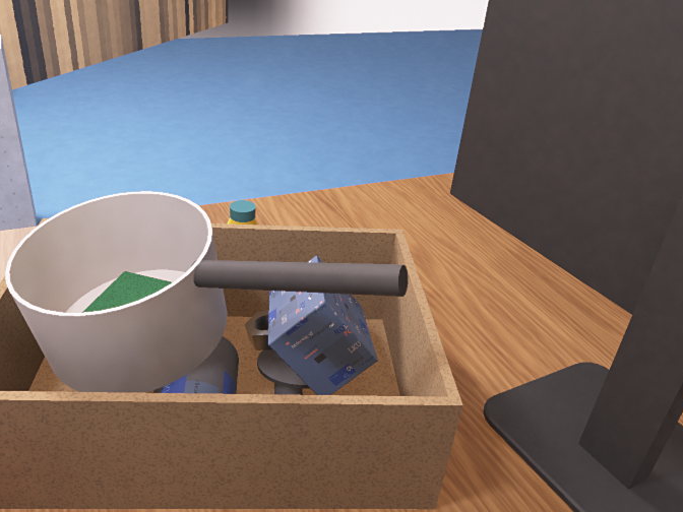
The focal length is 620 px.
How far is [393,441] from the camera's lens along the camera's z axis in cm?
47.5

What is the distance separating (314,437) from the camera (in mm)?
466

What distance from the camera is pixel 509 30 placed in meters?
0.592

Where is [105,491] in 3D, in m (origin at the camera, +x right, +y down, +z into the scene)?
(-0.186, 0.185, 0.480)

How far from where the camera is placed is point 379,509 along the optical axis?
51.7cm

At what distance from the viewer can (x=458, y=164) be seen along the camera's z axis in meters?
0.692

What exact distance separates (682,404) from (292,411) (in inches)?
12.24

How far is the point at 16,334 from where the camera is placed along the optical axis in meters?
0.552

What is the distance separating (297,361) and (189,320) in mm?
101

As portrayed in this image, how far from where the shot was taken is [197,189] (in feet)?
8.396

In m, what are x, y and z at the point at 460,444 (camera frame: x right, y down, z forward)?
(0.111, 0.175, 0.586)

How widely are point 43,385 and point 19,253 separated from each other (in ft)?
0.491

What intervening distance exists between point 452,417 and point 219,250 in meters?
0.317

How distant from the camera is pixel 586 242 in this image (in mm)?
566

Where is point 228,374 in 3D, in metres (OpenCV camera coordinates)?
(-0.101, 0.105, 0.548)

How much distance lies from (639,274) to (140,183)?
91.68 inches

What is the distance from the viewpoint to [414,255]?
0.869 metres
